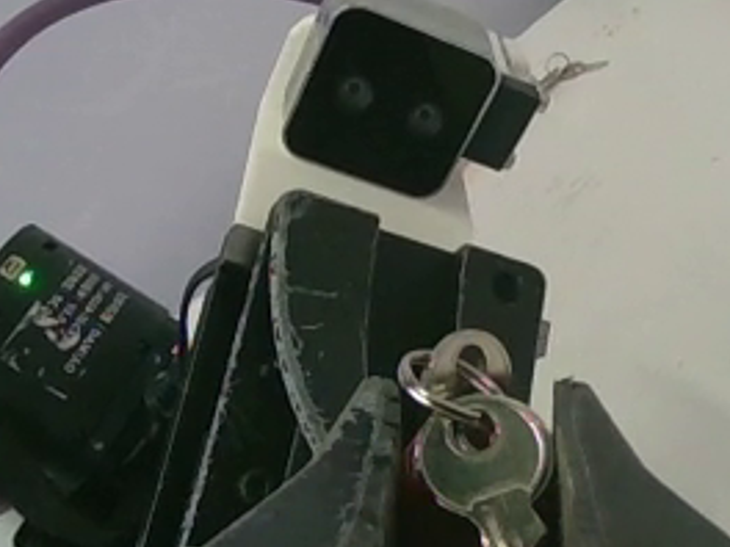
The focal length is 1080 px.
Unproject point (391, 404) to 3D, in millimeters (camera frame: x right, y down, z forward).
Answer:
(3, 16, 131)

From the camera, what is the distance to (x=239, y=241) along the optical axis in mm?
240

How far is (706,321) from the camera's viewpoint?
1.670 feet

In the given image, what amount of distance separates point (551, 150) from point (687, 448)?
12.81 inches

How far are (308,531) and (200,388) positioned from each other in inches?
5.68

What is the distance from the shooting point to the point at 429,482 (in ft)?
0.392

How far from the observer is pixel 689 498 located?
433 millimetres

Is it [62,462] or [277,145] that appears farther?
[62,462]

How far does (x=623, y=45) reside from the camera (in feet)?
2.614

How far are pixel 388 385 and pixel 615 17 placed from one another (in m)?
0.767

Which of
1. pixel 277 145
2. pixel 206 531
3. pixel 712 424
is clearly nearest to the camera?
pixel 206 531

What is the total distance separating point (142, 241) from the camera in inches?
36.87

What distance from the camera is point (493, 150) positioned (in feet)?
0.863

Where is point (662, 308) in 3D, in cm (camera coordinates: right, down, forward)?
(15.2, 1.8, 53.6)

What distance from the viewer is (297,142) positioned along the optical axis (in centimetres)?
25.6

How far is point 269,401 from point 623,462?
4.84 inches

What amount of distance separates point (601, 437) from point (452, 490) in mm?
18

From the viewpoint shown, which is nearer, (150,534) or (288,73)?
(150,534)

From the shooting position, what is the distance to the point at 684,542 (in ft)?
0.282

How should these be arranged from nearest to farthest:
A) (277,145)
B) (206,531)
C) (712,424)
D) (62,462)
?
(206,531) → (277,145) → (62,462) → (712,424)

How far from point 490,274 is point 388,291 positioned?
2.3cm

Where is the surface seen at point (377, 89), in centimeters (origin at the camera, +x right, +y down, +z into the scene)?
(0.4, -4.3, 25.2)

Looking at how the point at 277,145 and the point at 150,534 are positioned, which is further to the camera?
the point at 277,145
